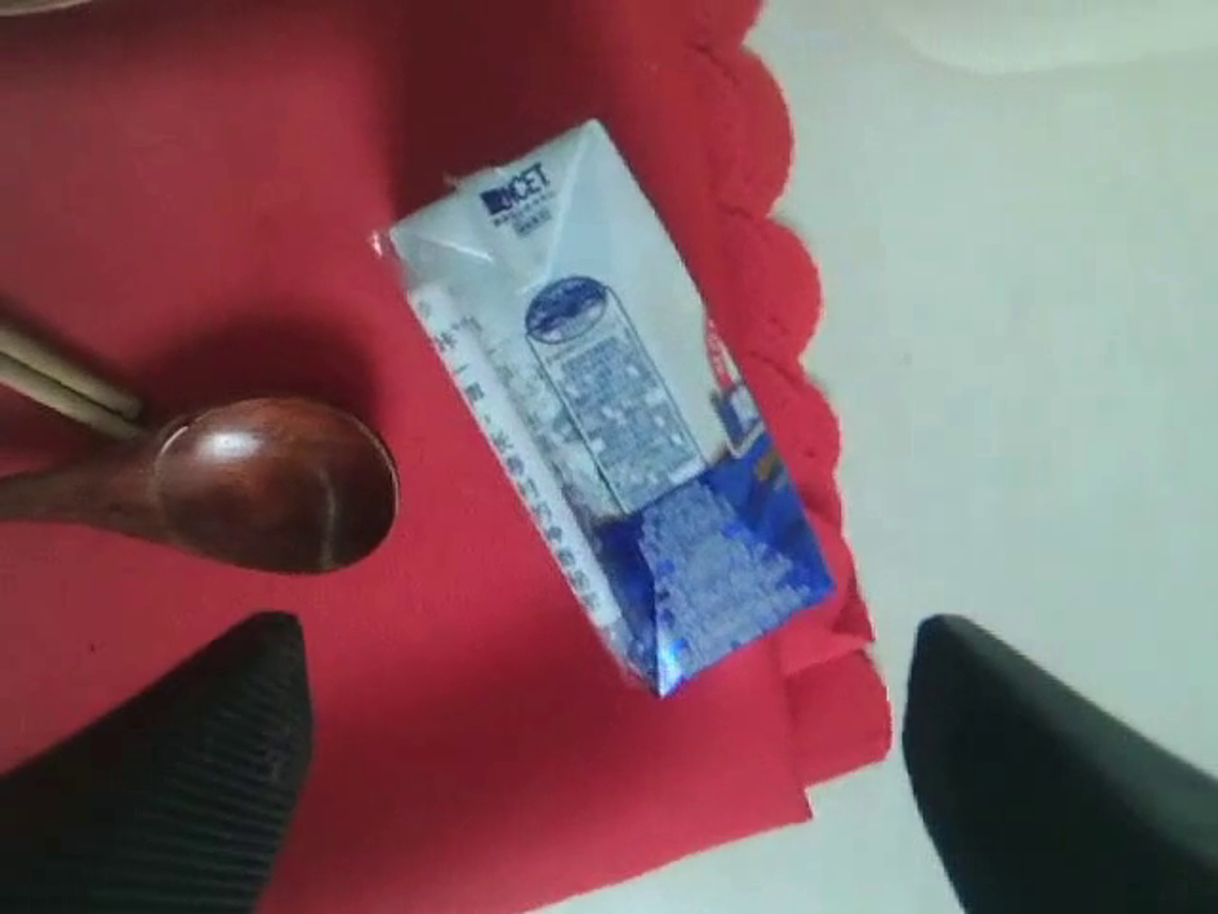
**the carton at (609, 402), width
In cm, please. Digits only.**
5.0

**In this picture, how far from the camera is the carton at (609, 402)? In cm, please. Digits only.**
16.8

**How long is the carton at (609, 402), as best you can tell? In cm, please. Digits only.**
10.2

